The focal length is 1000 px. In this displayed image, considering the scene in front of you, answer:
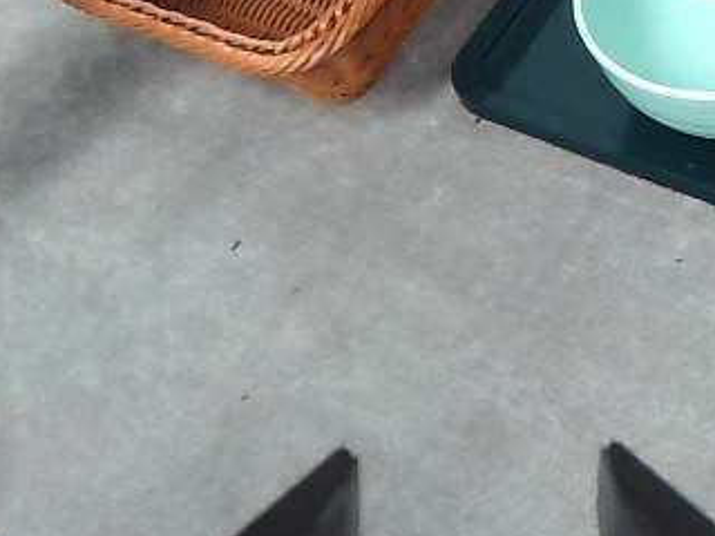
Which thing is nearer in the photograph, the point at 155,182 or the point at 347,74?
the point at 347,74

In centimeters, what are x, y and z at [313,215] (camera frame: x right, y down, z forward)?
(-1.9, -2.3, 45.2)

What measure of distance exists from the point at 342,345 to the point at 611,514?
0.304 meters

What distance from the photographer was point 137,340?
453 mm

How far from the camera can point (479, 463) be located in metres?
0.359

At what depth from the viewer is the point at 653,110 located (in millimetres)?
358

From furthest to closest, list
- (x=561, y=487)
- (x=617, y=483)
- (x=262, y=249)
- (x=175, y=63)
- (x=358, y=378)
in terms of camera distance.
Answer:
(x=175, y=63) > (x=262, y=249) > (x=358, y=378) > (x=561, y=487) > (x=617, y=483)

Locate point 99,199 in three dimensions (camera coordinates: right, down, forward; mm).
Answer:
(-125, -34, 511)

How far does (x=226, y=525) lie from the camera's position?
388 millimetres

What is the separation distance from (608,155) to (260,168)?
16.7 cm

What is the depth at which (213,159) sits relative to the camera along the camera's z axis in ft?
1.625

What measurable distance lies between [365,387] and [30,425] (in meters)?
0.154

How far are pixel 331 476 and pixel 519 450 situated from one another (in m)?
0.252

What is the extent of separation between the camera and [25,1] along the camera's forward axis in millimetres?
629

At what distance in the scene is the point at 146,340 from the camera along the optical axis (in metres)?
0.452

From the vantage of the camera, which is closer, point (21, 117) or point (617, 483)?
point (617, 483)

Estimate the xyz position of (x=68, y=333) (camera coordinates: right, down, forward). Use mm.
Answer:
(-128, 29, 472)

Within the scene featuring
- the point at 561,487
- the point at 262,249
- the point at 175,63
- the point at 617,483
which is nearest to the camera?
the point at 617,483

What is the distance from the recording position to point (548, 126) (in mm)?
419

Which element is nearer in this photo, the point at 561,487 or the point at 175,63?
the point at 561,487

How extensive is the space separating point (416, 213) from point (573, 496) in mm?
144

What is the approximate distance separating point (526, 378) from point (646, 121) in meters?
0.122

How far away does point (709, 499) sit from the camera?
1.054 feet
